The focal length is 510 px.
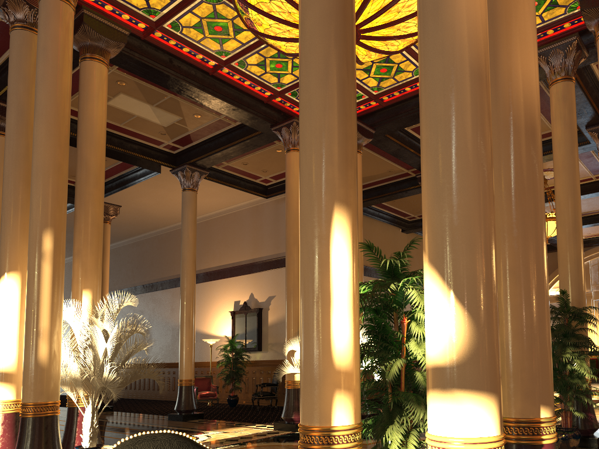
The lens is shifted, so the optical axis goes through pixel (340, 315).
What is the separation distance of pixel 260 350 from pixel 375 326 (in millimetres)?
12145

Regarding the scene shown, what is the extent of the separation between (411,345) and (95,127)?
5.71 meters

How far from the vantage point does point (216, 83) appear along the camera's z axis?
8801 mm

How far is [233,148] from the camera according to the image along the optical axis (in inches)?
433

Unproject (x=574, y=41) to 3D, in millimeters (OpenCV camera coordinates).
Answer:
(3347, -3974, 7377)

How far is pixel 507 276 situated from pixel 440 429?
1.15m

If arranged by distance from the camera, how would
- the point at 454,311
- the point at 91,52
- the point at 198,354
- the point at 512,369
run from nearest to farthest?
the point at 454,311 → the point at 512,369 → the point at 91,52 → the point at 198,354

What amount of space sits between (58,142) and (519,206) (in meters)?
4.98

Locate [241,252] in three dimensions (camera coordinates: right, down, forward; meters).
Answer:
(-3.11, -1.96, 16.05)

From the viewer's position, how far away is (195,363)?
1715 centimetres

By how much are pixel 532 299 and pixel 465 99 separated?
1.21m

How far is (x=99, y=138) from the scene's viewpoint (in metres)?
6.74

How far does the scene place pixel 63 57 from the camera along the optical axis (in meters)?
5.62

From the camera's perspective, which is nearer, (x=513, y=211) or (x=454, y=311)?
(x=454, y=311)

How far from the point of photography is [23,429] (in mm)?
5183

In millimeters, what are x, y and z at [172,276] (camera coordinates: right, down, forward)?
(-6056, -1381, 18352)

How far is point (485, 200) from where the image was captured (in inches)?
93.6

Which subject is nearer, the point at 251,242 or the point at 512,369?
the point at 512,369

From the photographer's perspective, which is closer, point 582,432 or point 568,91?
point 582,432

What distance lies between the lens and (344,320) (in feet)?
9.32

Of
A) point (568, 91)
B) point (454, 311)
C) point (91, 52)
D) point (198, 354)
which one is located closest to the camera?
point (454, 311)

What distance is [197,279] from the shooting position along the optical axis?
57.0 feet

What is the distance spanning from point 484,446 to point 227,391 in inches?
572
